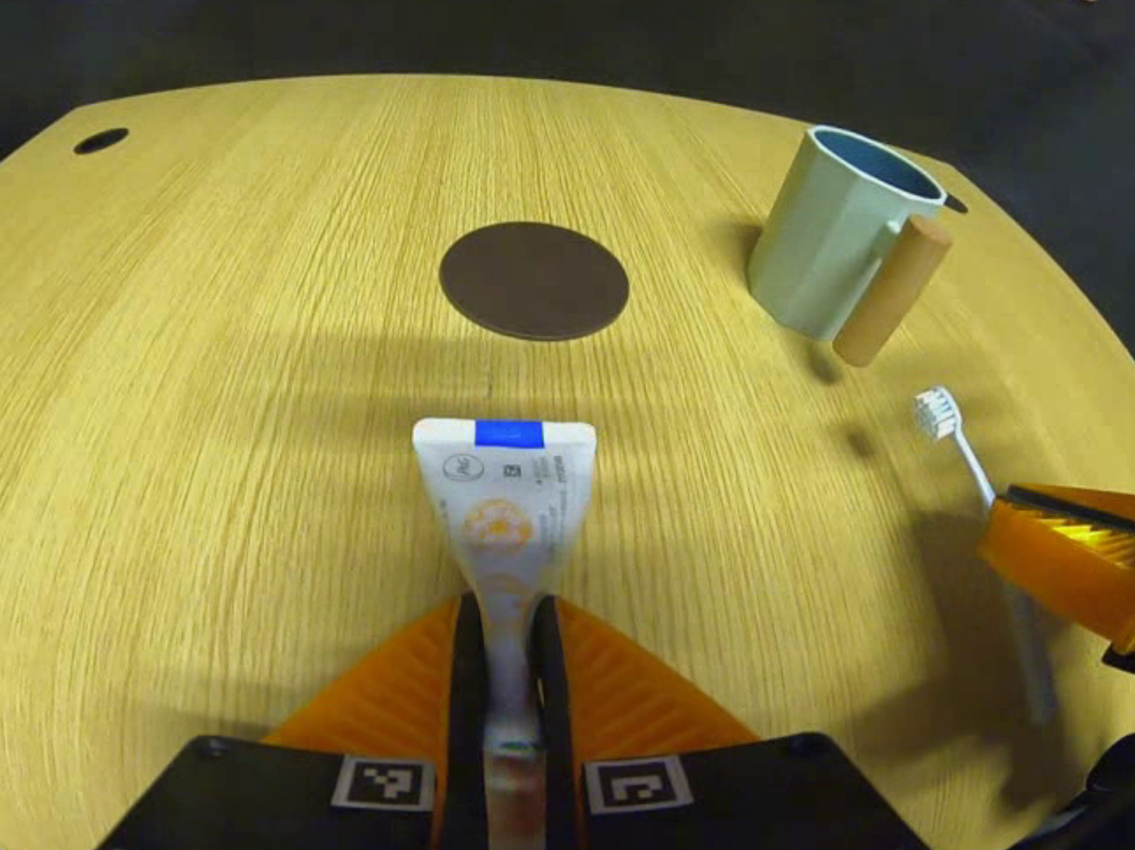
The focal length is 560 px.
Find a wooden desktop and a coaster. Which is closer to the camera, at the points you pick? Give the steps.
Wooden desktop: at (120, 426), depth ≈ 18.9 cm
Coaster: at (534, 280), depth ≈ 26.4 cm
Compare the depths: 18.9 < 26.4
Answer: wooden desktop
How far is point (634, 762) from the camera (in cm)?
6.6
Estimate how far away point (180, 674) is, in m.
0.130
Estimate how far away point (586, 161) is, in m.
0.360
